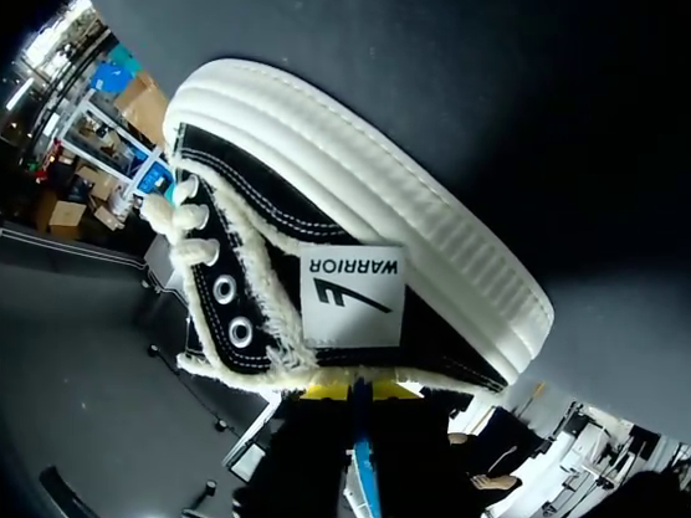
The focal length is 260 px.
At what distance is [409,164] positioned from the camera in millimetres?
84

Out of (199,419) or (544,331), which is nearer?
(544,331)

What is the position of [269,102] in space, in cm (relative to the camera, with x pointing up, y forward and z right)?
(5.9, 8.3, -2.9)

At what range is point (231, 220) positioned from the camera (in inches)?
3.85

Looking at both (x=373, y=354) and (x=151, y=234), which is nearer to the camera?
(x=373, y=354)

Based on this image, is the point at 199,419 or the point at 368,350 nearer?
the point at 368,350

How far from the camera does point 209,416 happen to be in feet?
9.150

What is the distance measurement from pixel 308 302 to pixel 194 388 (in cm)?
387.5

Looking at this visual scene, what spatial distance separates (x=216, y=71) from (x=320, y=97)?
0.064 metres

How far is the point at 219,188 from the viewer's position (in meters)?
0.096

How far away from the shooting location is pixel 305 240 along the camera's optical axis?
92mm

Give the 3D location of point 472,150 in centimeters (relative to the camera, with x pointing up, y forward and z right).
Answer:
(3.0, 6.2, 3.5)

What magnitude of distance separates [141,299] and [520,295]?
4177 mm

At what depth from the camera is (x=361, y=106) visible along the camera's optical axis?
0.244 ft

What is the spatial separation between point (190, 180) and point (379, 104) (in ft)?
0.304

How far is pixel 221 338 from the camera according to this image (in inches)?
3.73

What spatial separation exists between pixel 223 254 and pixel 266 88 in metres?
0.070

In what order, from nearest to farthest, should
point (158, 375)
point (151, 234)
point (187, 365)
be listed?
point (187, 365), point (158, 375), point (151, 234)

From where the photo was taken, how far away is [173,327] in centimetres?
301.9

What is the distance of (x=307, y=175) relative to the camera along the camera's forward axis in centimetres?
8.7

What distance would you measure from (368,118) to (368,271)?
5.2 centimetres

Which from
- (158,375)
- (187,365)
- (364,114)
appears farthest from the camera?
(158,375)

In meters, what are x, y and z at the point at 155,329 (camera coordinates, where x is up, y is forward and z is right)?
(-0.953, 2.880, -2.695)
